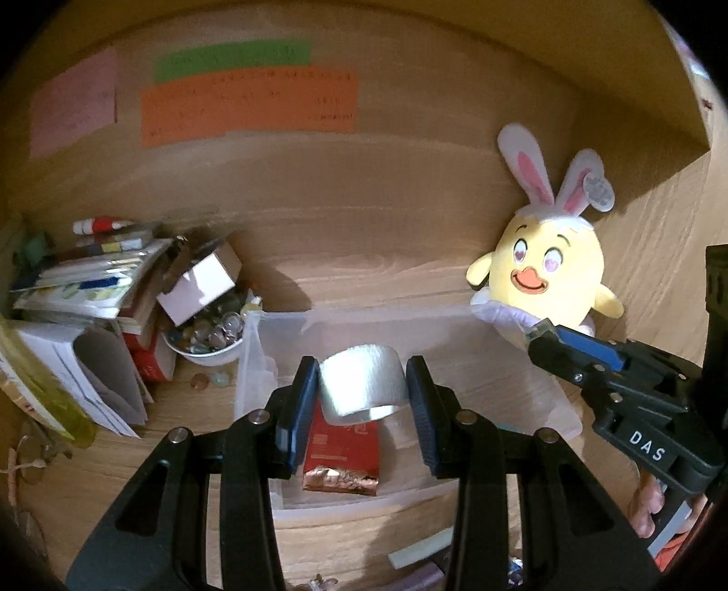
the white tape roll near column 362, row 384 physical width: 3 cm
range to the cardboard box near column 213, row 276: 21 cm
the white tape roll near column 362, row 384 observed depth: 10 cm
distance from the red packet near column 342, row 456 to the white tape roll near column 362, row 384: 12 cm
